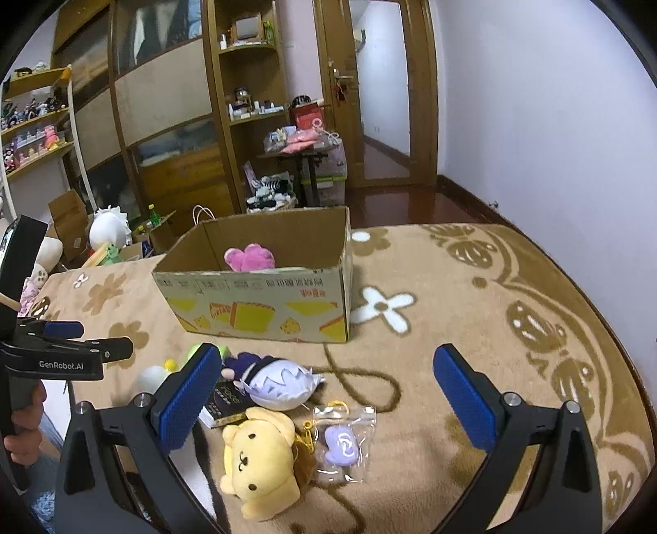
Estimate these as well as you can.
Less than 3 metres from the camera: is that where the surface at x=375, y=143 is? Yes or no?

yes

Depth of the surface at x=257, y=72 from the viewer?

1.11 metres

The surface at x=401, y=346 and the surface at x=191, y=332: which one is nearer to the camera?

the surface at x=401, y=346

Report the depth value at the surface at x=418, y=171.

1.92 metres

